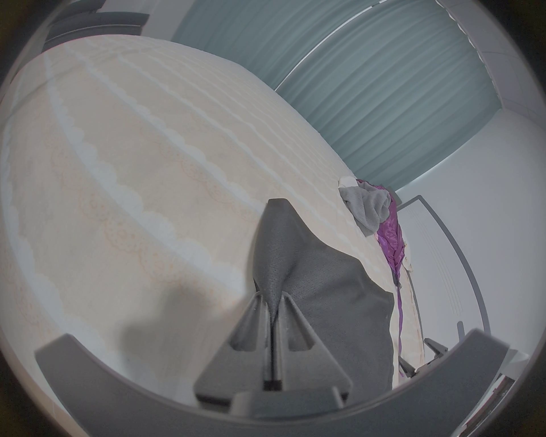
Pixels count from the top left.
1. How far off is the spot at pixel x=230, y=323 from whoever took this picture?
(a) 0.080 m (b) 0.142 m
a
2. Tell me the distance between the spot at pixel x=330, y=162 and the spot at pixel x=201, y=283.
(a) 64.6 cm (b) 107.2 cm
a
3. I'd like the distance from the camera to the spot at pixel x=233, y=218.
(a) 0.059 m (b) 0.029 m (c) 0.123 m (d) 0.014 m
c
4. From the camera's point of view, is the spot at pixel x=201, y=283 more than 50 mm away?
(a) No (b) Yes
b
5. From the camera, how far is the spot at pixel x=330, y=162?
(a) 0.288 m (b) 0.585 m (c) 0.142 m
b
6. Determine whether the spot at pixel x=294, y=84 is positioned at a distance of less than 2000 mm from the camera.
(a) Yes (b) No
a
